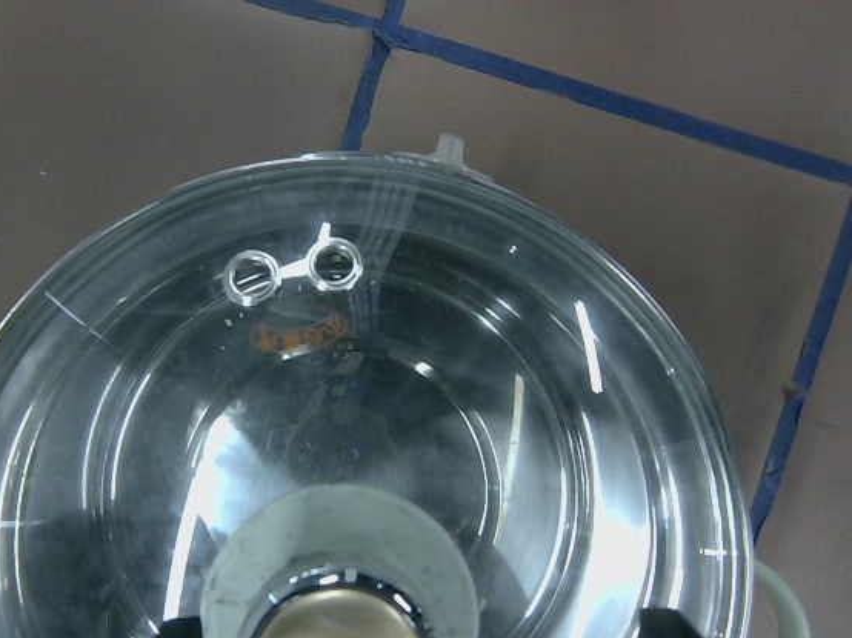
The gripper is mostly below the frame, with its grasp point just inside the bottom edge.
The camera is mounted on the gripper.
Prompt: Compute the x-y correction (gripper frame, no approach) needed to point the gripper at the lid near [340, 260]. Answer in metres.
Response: Left 0.019 m and up 0.086 m.

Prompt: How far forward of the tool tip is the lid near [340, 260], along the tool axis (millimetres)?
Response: ~57 mm.

